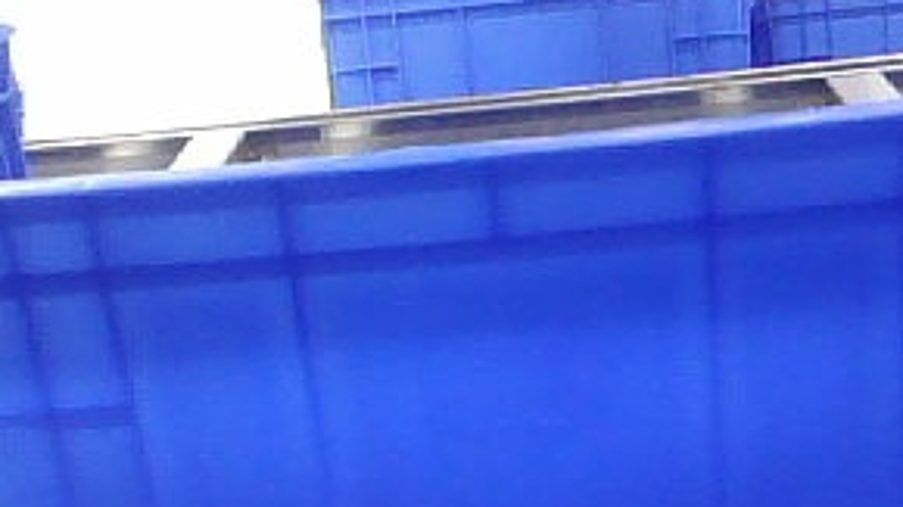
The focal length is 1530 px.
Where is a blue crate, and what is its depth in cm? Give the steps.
Pixel: (636, 17)
Edges: (328, 50), (749, 6)
Size in pixels = √((749 - 328)² + (50 - 6)²) = 423 px
Actual size ≈ 41.5 cm
Depth = focal length · actual size / size in pixels = 1530 · 41.5 / 423 = 150.1 cm
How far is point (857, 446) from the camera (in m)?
0.532
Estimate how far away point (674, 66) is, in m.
1.508
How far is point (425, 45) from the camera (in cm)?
151.7
